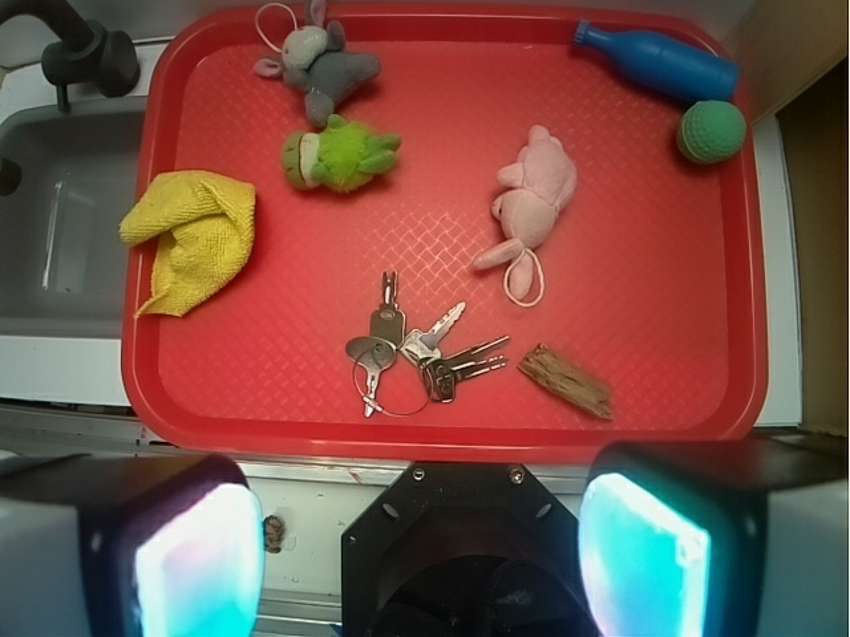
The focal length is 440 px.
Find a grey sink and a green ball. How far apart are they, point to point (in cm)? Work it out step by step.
Grey sink: at (59, 238), depth ≈ 31.5 cm
Green ball: at (711, 130), depth ≈ 26.3 cm
Difference in the image plane ≈ 46.2 cm
Depth difference = 31.5 - 26.3 = 5.2 cm
Straight-line distance = √(difference in the image plane² + depth difference²) = √(46.2² + 5.2²) = 46.5 cm
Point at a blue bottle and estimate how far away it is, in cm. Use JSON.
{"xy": [658, 59], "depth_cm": 27.4}
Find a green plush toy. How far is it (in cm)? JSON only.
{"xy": [338, 153], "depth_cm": 27.2}
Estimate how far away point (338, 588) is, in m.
0.284
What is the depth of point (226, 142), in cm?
30.9
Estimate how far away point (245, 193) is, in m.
0.281
